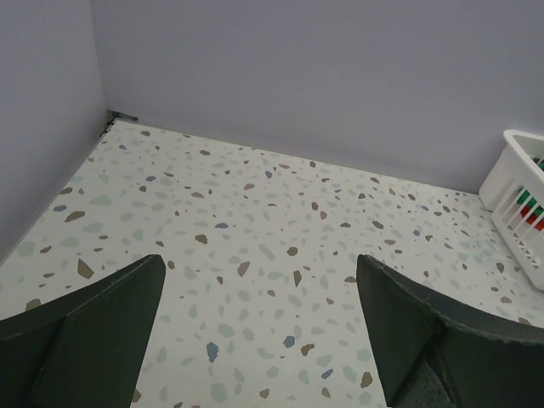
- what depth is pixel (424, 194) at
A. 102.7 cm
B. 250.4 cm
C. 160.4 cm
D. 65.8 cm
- D.
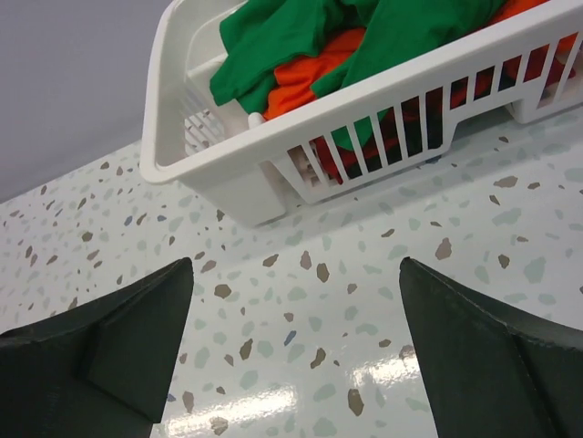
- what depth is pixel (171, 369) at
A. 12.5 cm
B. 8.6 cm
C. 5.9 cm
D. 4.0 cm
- A.
